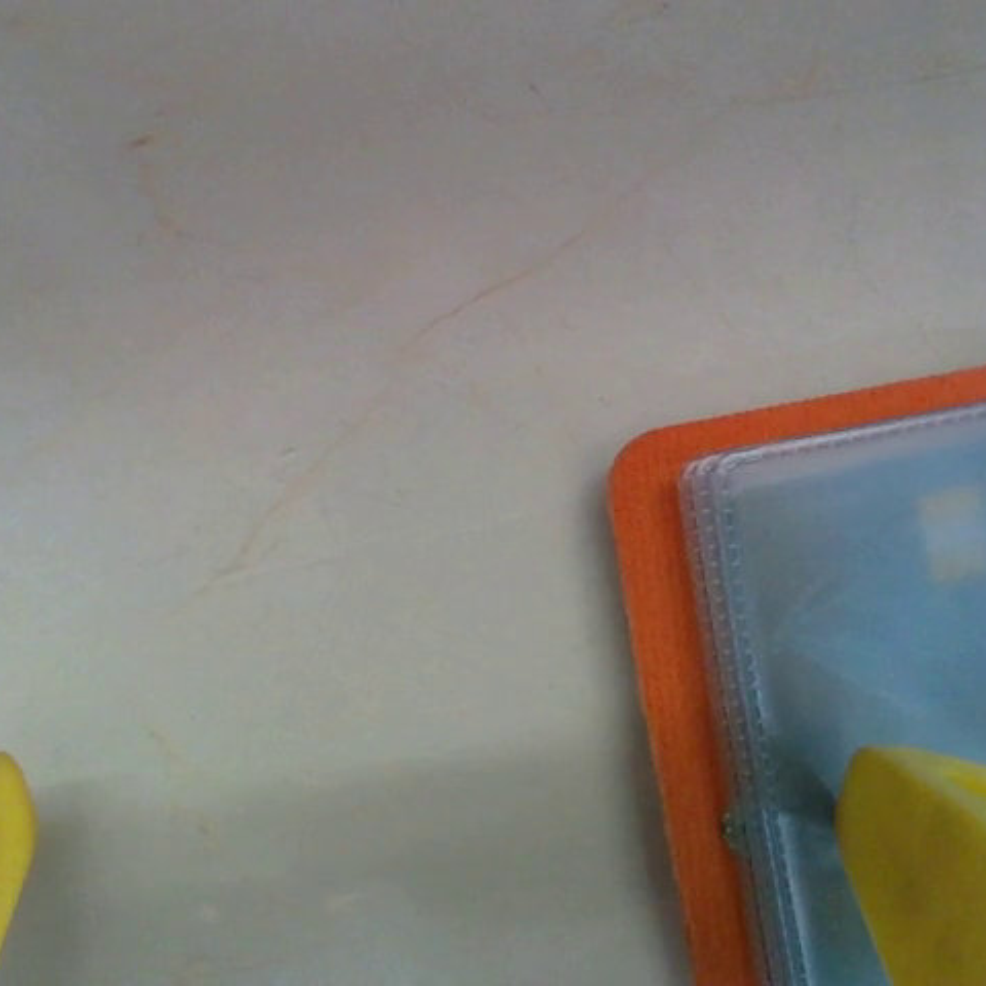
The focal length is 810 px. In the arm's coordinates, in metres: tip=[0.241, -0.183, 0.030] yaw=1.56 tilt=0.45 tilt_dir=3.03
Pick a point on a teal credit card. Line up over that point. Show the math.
Teal credit card: at (884, 570)
Spot straight below the gripper: (426, 750)
Error right in the image ≈ 0.059 m
Error up in the image ≈ 0.024 m
Image right, in the arm's axes = (cos(yaw), sin(yaw)) = (cos(1.56), sin(1.56)) = (0.011, 1.000)
Image up, in the arm's axes = (-sin(yaw), cos(yaw)) = (-1.000, 0.011)
Move = error right × image right + error up × image up = 0.059 × (0.011, 1.000) + 0.024 × (-1.000, 0.011) = (-0.023, 0.059) m
Goal = tip + move = (0.241, -0.183) + (-0.023, 0.059) = (0.218, -0.124) m
Distance to move = √((-0.023)² + 0.059²) = 0.063 m
Lined up to begin with (within 0.02 m)? 0.063 ≥ 0.02, so no
